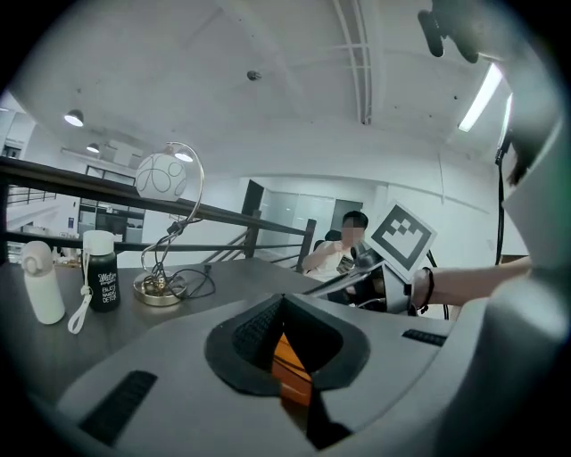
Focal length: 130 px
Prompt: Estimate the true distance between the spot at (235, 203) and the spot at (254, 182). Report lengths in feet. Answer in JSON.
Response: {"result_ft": 3.1}

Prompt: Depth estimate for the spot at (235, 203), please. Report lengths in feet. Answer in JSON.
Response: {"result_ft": 13.0}

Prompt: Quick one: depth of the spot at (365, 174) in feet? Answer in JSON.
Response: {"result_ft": 6.8}

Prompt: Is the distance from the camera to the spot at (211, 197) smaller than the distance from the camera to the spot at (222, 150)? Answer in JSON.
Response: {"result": false}

